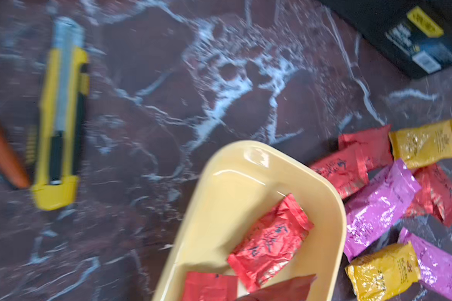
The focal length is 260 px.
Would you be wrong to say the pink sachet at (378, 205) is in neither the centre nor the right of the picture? yes
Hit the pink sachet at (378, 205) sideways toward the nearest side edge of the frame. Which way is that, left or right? right
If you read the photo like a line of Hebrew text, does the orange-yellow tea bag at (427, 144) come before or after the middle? before
